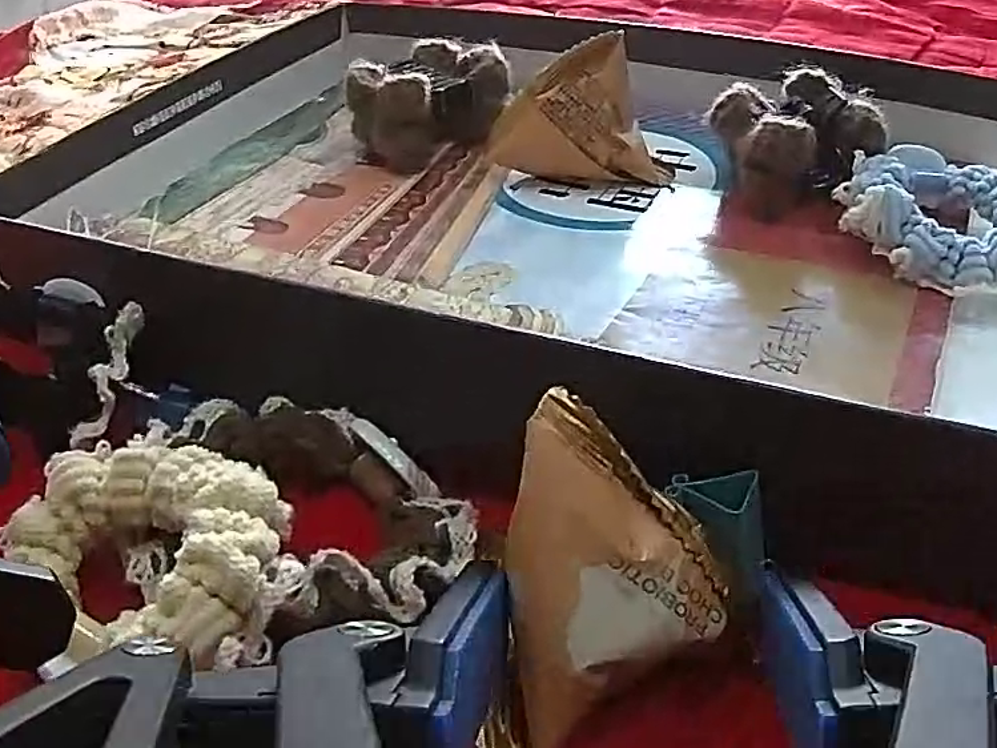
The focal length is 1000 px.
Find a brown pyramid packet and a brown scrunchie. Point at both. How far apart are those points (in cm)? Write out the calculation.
Brown pyramid packet: pixel (581, 125), depth ≈ 31.2 cm
Brown scrunchie: pixel (328, 465), depth ≈ 20.4 cm
Difference in the image plane ≈ 10.7 cm
Depth difference = 31.2 - 20.4 = 10.8 cm
Straight-line distance = sqrt(difference in the image plane^2 + depth difference^2) = sqrt(10.7^2 + 10.8^2) = 15.2 cm
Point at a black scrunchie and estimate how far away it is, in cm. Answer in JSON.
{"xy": [21, 338], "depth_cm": 22.0}
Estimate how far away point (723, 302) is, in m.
0.265
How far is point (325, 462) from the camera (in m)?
0.204
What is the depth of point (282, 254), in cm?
28.6
